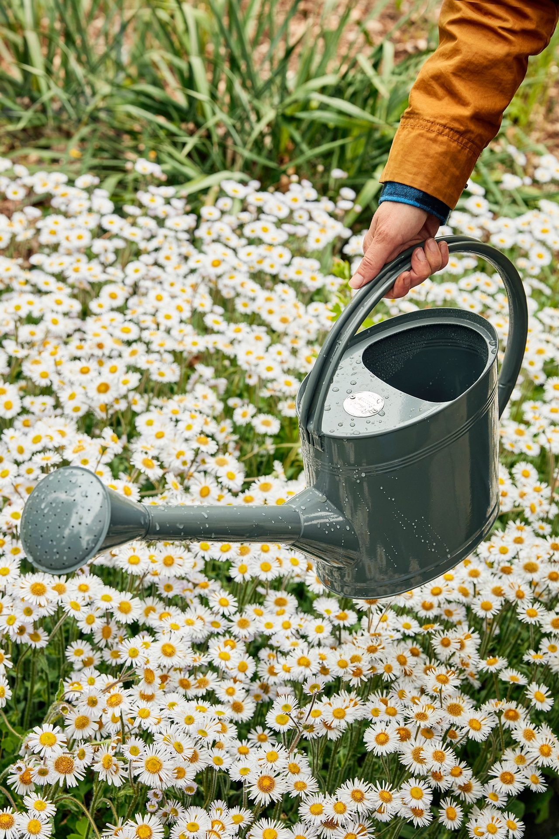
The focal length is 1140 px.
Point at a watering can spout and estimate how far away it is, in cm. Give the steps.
Pixel: (119, 519)
Edge pixels: (23, 519), (353, 529)
Size in pixels = √((353 - 23)² + (529 - 519)²) = 330 px
Actual size ≈ 31.2 cm
Depth = focal length · actual size / size in pixels = 1140 · 31.2 / 330 = 107.8 cm
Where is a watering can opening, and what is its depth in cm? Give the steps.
Pixel: (429, 360)
Edge pixels: (364, 361), (488, 357)
Size in pixels = √((488 - 364)² + (361 - 357)²) = 124 px
Actual size ≈ 14.9 cm
Depth = focal length · actual size / size in pixels = 1140 · 14.9 / 124 = 137.0 cm
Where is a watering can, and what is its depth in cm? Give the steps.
Pixel: (353, 454)
Edge pixels: (38, 567), (516, 374)
Size in pixels = √((516 - 38)² + (567 - 374)²) = 515 px
Actual size ≈ 55.6 cm
Depth = focal length · actual size / size in pixels = 1140 · 55.6 / 515 = 123.1 cm
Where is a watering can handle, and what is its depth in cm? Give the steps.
Pixel: (371, 301)
Edge pixels: (309, 375), (520, 284)
Size in pixels = √((520 - 309)² + (375 - 284)²) = 230 px
Actual size ≈ 24.5 cm
Depth = focal length · actual size / size in pixels = 1140 · 24.5 / 230 = 121.4 cm
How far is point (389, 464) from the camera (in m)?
1.192
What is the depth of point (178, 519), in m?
1.125
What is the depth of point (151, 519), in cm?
111.1
